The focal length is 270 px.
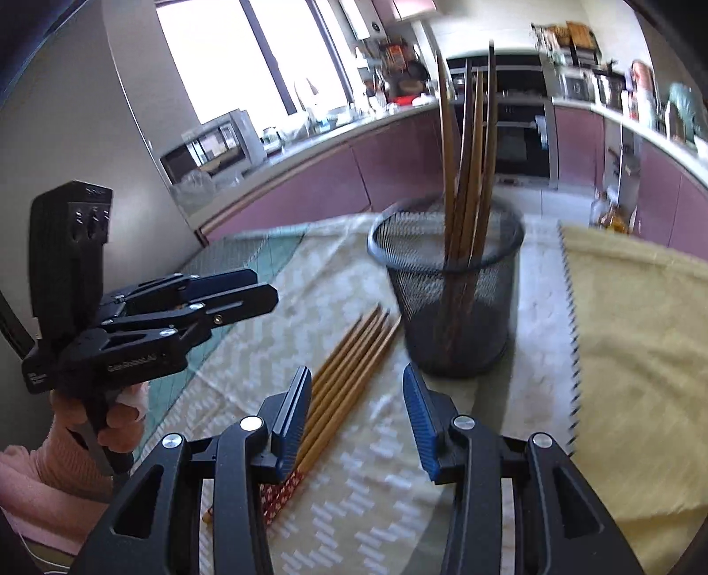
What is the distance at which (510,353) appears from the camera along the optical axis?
0.561 ft

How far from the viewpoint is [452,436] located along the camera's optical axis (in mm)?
73

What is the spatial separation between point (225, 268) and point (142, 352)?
1.245ft

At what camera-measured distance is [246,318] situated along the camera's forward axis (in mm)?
153

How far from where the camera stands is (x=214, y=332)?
1.018 ft

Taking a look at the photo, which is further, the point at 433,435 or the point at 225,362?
the point at 225,362

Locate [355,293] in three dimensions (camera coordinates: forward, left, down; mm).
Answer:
(277, -1, -13)

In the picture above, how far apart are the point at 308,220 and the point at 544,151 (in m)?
1.977

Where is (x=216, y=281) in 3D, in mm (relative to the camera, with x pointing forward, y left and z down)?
(182, 103, -18)

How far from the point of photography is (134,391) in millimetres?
117

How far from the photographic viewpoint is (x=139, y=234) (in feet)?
1.414

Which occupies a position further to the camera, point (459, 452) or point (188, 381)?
point (188, 381)

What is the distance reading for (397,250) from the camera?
0.176m

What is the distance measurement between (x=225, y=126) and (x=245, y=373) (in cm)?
89.7

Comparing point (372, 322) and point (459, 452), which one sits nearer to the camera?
point (459, 452)

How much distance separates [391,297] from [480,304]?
0.124m

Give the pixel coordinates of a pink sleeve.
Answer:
[53,478]

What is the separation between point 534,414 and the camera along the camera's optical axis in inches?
5.22
